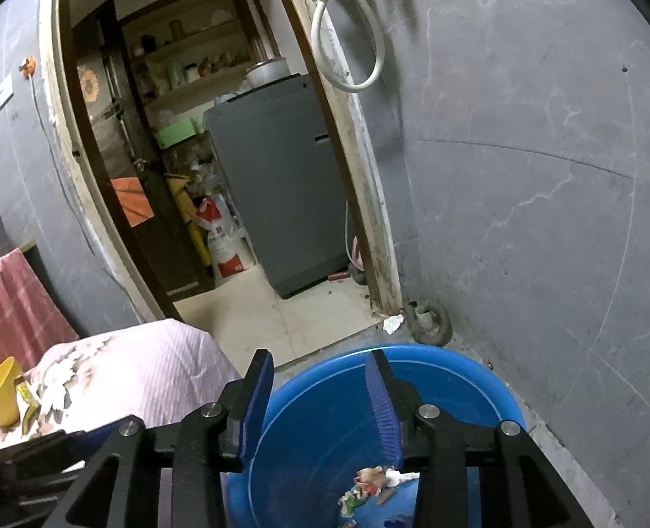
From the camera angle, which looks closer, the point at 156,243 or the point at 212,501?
the point at 212,501

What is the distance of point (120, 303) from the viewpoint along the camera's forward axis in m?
0.631

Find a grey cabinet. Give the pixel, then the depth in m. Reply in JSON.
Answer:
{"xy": [282, 185], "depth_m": 1.018}

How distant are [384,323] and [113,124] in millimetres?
1600

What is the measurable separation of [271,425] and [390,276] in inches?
26.65

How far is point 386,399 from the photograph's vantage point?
0.276 ft

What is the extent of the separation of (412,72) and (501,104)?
0.247m

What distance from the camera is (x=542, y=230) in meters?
0.372

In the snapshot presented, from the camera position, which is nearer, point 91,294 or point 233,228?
point 91,294

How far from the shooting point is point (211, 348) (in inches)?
12.91

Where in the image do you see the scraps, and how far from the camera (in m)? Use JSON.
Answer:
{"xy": [371, 483], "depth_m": 0.346}

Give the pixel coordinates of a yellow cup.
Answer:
[0, 392]

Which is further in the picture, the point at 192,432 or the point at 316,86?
the point at 316,86

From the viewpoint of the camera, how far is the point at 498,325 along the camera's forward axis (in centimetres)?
57.0

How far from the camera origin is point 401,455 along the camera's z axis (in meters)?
0.061

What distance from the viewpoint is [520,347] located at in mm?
506

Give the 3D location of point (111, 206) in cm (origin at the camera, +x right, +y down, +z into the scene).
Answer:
(-58.3, -17.3, 60.3)

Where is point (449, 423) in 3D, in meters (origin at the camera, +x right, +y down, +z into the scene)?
(0.037, 0.045, 0.067)

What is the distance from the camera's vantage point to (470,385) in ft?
0.754

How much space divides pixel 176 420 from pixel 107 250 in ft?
1.971
